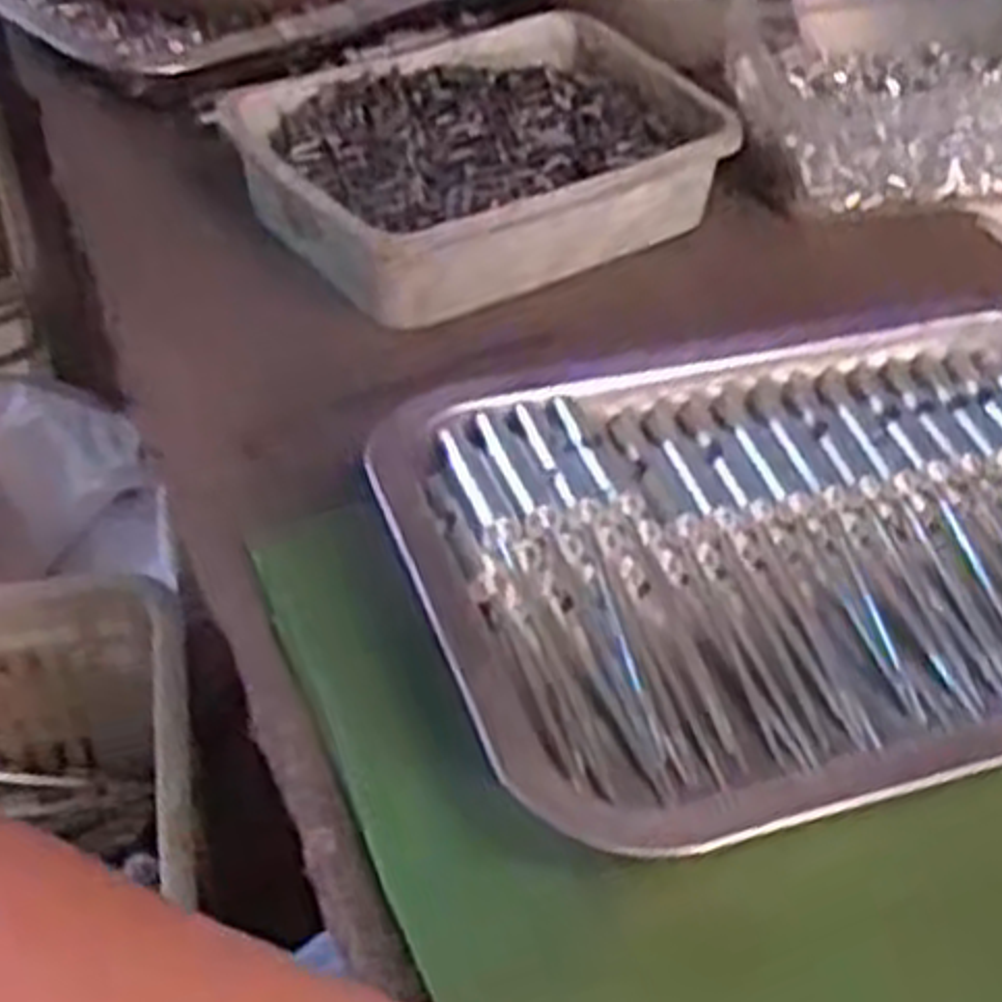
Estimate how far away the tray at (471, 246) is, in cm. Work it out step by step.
Opposite edges: (264, 227), (733, 109)
Physical span ≈ 19.4 cm
Span in pixels = √((733 − 264)² + (227 − 109)²) = 484 px
Focal length ≈ 1560 px
Depth = focal length × physical span ÷ span in pixels = 1560 × 19.4 ÷ 484 = 62.5 cm
